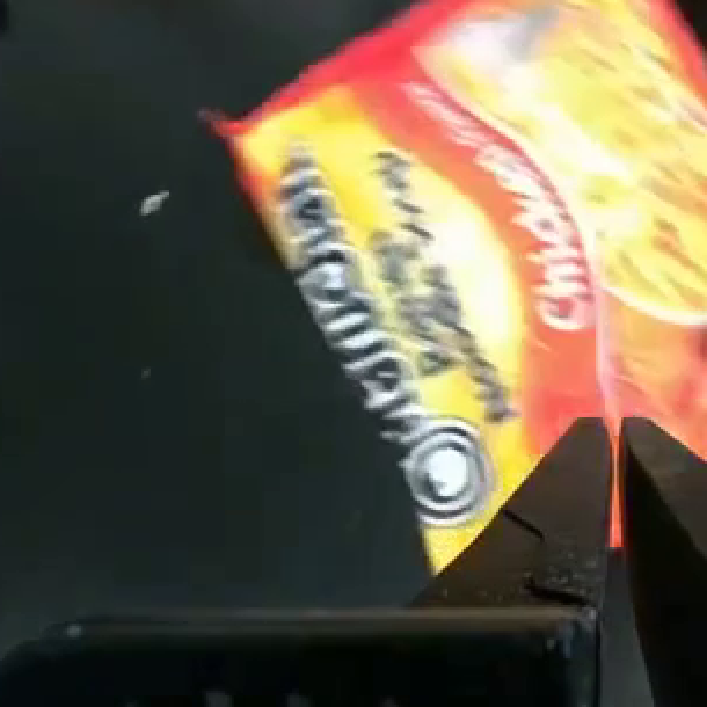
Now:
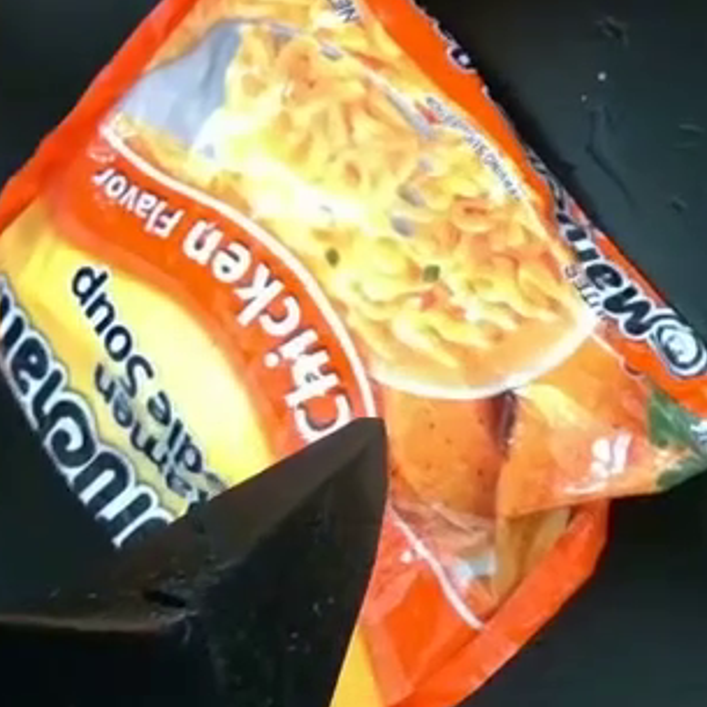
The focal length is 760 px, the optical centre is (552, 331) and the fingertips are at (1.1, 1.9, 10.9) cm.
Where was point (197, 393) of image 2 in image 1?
[468, 269]
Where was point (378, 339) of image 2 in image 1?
[620, 264]
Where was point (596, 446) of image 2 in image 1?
out of view
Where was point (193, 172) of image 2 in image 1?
[495, 106]
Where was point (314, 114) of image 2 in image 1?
[607, 90]
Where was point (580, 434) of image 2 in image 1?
out of view
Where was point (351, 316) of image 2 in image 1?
[601, 242]
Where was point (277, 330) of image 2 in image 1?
[543, 237]
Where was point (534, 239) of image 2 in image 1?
out of view
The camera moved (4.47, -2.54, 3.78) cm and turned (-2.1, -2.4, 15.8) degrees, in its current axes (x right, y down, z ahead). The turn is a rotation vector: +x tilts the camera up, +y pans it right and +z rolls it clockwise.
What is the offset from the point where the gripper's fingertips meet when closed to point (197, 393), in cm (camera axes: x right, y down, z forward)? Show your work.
In image 1: (468, 269)
Lens distortion: small
Without the rotation = (468, 269) rotated by (2.1, 2.4, -15.8) degrees = (482, 262)
Parallax in x = 482 − 197 = 285 px
Pixels from centre = 482 − 552 = -70 px
Depth = (focal length × move right − pixels from centre × move ahead) ÷ parallax = (760 × 4.47 − (-70) × 3.78) ÷ 285 = (3397.2 − (-264.6)) ÷ 285 = 3661.8 ÷ 285 = 12.8 cm
Right of the camera = (x − centre x) × depth ÷ focal length = (197 − 552) × 12.8 ÷ 760 = -6.0 cm
Down from the camera = (y − centre y) × depth ÷ focal length = (393 − 331) × 12.8 ÷ 760 = 1.0 cm
Offset = (right, down, depth) − fingertips = (-6.0, 1.0, 12.8) − (1.1, 1.9, 10.9) = (-7.1, -0.9, 1.9) cm
Is that point where the fingertips would close? no
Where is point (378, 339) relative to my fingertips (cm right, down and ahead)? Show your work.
In image 1: (620, 264)
Lens distortion: small
Without the rotation = (620, 264) rotated by (2.1, 2.4, -15.8) degrees = (627, 215)
Parallax in x = 627 − 378 = 249 px
Pixels from centre = 627 − 552 = 75 px
Depth = (focal length × move right − pixels from centre × move ahead) ÷ parallax = (760 × 4.47 − 75 × 3.78) ÷ 249 = (3397.2 − 283.5) ÷ 249 = 3113.7 ÷ 249 = 12.5 cm
Right of the camera = (x − centre x) × depth ÷ focal length = (378 − 552) × 12.5 ÷ 760 = -2.9 cm
Down from the camera = (y − centre y) × depth ÷ focal length = (339 − 331) × 12.5 ÷ 760 = 0.1 cm
Offset = (right, down, depth) − fingertips = (-2.9, 0.1, 12.5) − (1.1, 1.9, 10.9) = (-4.0, -1.8, 1.6) cm
Is that point where the fingertips would close? no
